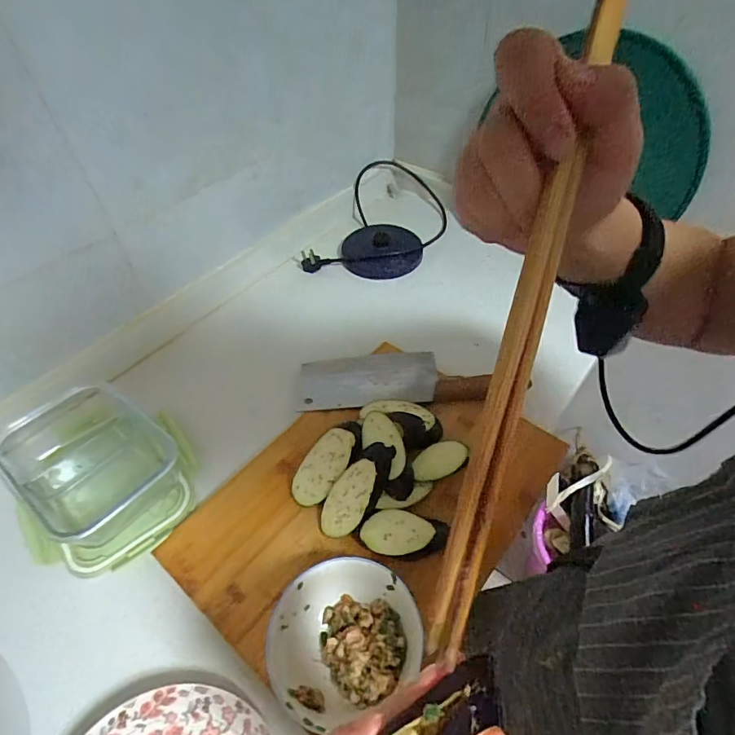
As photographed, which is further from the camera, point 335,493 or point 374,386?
point 374,386

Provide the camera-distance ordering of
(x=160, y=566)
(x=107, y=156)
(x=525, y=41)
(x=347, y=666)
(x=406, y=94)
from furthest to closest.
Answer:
(x=406, y=94)
(x=107, y=156)
(x=160, y=566)
(x=347, y=666)
(x=525, y=41)

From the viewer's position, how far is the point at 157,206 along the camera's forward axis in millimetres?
634

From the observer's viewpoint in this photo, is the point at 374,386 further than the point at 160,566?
Yes

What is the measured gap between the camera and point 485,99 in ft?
2.88

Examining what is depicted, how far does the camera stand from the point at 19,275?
1.672 feet

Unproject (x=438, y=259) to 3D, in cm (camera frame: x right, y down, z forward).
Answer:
(12.3, -18.6, 79.6)

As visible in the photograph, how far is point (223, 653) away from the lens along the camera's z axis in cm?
43.5

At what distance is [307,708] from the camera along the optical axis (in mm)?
360

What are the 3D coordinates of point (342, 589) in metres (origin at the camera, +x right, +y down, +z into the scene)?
(-0.023, 0.210, 0.435)

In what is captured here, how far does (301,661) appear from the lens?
0.40 meters

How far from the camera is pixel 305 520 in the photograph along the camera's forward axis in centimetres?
50.1

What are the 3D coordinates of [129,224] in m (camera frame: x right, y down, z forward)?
(-0.308, -0.185, 0.595)

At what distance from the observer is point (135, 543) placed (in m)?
0.50

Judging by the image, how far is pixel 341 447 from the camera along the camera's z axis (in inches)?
20.31

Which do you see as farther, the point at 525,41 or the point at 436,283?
the point at 436,283

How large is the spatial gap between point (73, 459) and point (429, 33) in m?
0.69

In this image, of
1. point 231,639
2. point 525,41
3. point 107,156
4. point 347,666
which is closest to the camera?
point 525,41

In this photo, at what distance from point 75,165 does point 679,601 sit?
648 mm

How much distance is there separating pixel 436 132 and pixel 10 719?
106.7 cm

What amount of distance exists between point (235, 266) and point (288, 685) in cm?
60.6

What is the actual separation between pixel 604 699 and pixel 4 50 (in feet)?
2.24

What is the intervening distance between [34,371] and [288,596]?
431mm
